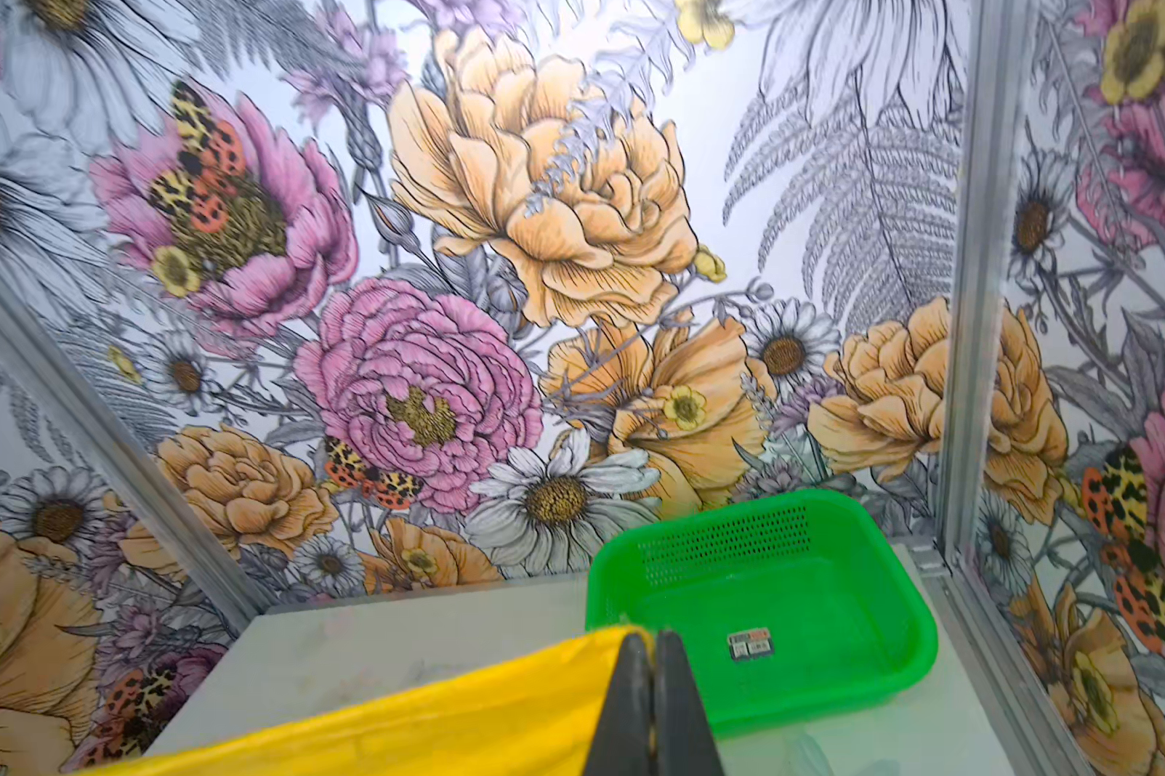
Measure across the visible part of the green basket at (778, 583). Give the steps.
Physical span ≈ 25.8 cm
Edge pixels: (735, 505), (781, 723)
Span in pixels = sqrt((781 - 735)^2 + (723 - 505)^2) = 223 px
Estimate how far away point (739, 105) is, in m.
0.495
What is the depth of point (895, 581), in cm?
55.2
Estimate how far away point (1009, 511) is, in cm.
57.1
